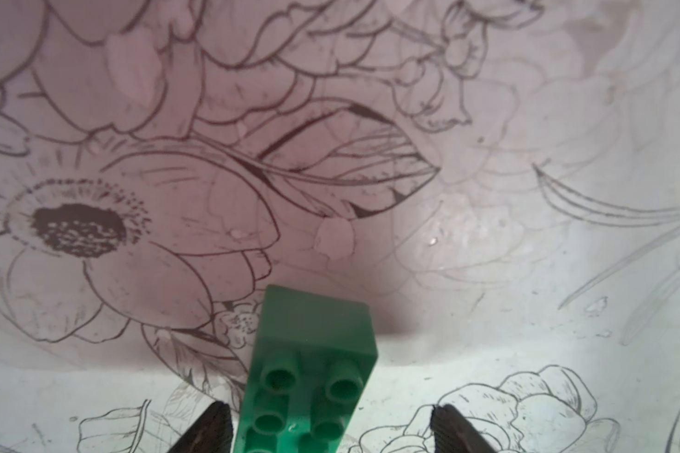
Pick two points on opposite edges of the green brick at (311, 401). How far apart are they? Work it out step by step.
Real size ≈ 3.0 cm
Edge pixels: (246, 387), (354, 410)
Size in the image = sqrt((354 - 246)^2 + (410 - 387)^2) = 110 px
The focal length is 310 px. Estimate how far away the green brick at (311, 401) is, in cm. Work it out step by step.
Depth = focal length * real size / size in the image = 310 * 3.0 / 110 = 8.5 cm
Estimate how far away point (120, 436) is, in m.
0.12
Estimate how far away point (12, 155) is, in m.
0.07
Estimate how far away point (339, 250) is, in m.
0.09
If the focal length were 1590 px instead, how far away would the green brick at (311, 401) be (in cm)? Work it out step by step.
Depth = focal length * real size / size in the image = 1590 * 3.0 / 110 = 43.4 cm
